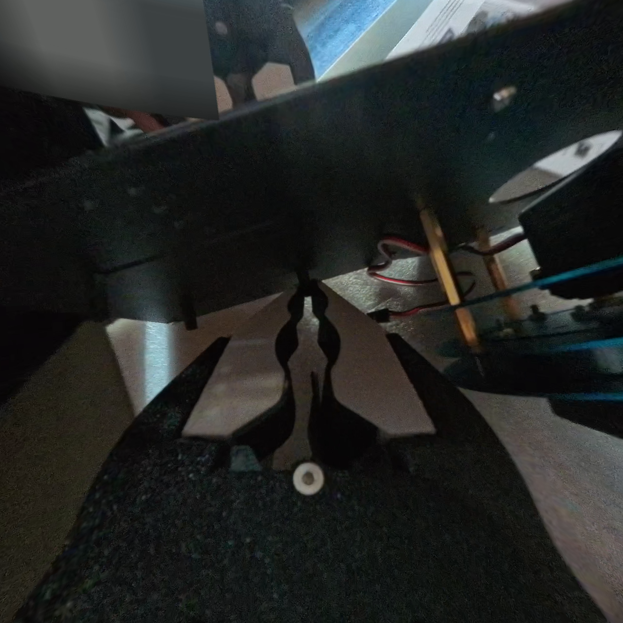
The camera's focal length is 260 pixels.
<question>Tell me the distance from the camera to the point at (432, 224). Answer in centimeters. Return JSON.</question>
<answer>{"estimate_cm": 10.1}</answer>
<question>Tell me the distance from the camera to the point at (609, 173). Answer in centimeters. Return JSON.</question>
<answer>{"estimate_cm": 7.4}</answer>
<question>Tell me the distance from the camera to the point at (474, 143). Answer in centimeters. Return JSON.</question>
<answer>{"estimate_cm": 7.2}</answer>
<question>Tell me the distance from the camera to the point at (371, 496). Answer in centimeters. Return JSON.</question>
<answer>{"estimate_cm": 4.9}</answer>
<question>Tell me the distance from the camera to the point at (485, 144). Answer in centimeters. Return JSON.</question>
<answer>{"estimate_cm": 7.3}</answer>
<question>Tell me the distance from the camera to the point at (424, 385). Answer in centimeters. Return JSON.</question>
<answer>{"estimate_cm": 7.6}</answer>
